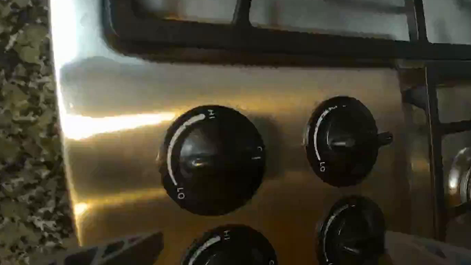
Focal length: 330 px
Do you know how wide the black knob at (212, 158) is? (Unit: cm) A rough figure will do. Digits only.
Answer:
7
